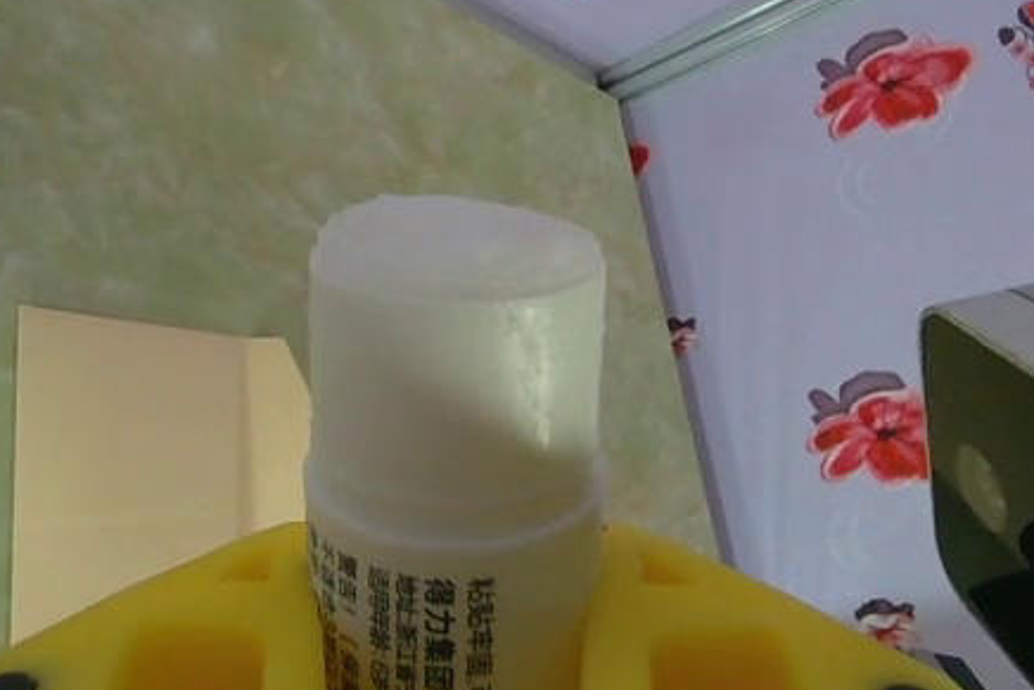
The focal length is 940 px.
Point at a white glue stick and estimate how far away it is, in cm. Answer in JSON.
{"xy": [454, 378], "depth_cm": 6.4}
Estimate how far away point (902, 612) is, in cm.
67.7
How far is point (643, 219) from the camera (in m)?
0.82
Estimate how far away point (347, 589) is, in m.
0.07
